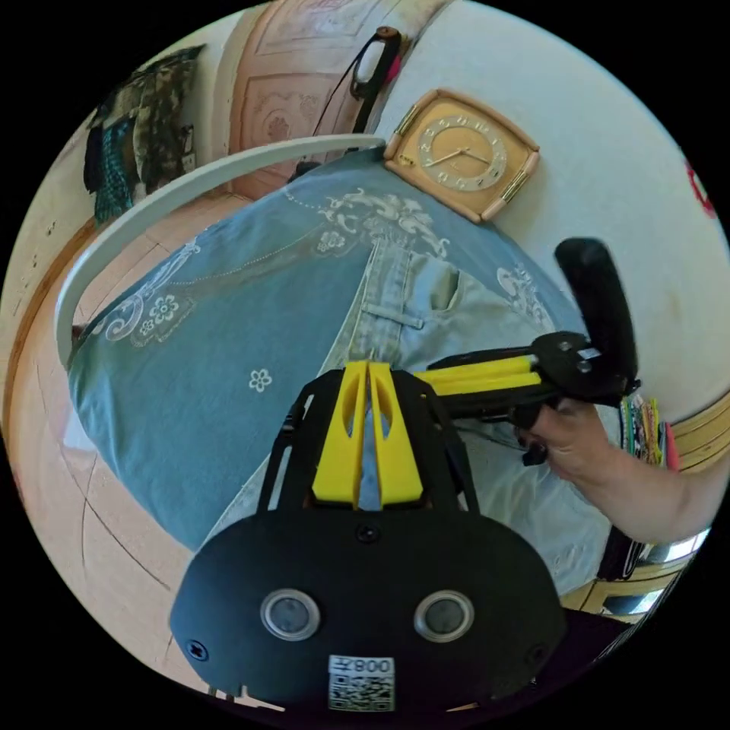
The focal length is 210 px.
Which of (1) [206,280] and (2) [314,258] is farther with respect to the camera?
(2) [314,258]

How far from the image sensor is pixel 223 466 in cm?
17.8

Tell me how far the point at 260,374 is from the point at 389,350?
16.3cm

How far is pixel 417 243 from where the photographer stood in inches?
16.23

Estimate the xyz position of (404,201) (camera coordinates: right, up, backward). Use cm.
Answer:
(10.0, 47.6, -47.9)

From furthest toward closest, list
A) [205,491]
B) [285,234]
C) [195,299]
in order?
1. [285,234]
2. [195,299]
3. [205,491]

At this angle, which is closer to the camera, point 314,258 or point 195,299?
point 195,299

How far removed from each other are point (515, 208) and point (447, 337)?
0.765 meters

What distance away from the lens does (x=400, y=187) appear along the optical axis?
51.0 centimetres

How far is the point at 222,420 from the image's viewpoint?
7.60 inches

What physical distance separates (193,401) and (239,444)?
0.072 m

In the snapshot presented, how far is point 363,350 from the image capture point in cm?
26.8

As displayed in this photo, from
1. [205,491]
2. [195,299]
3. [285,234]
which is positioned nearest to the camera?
[205,491]

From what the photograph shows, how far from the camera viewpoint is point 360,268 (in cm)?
32.9

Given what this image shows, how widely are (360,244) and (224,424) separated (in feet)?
1.173

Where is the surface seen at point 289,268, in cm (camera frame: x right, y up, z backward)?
(-11.8, 15.5, -28.5)

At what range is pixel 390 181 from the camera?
0.509 meters

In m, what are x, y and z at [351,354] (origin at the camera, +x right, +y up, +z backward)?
(-0.020, 0.021, -0.262)

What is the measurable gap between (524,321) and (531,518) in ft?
1.442

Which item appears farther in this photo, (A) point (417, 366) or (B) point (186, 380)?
(A) point (417, 366)

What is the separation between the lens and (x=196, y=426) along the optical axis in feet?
0.591

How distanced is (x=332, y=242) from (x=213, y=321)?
23.6cm

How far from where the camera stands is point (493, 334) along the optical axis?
1.202ft
